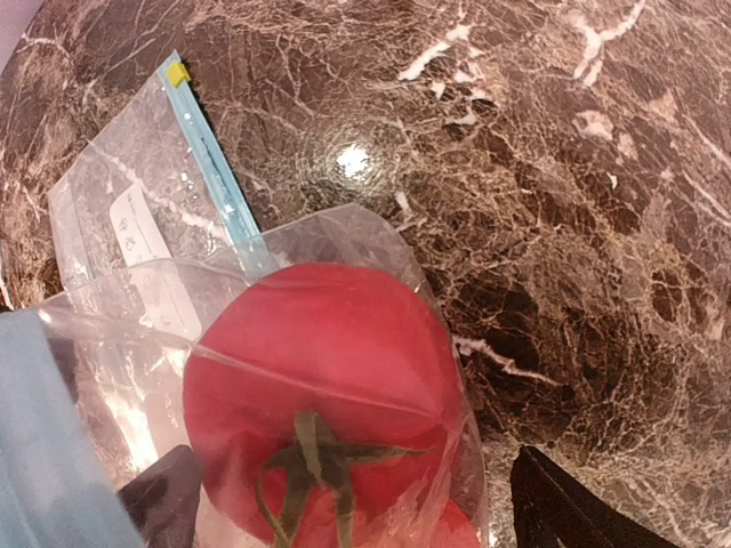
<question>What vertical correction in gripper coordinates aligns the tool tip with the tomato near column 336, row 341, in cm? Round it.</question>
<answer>4 cm up</answer>
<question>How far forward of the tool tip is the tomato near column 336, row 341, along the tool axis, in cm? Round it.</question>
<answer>1 cm</answer>
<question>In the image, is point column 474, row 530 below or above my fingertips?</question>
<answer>below</answer>
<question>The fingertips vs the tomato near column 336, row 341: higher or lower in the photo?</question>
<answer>lower</answer>
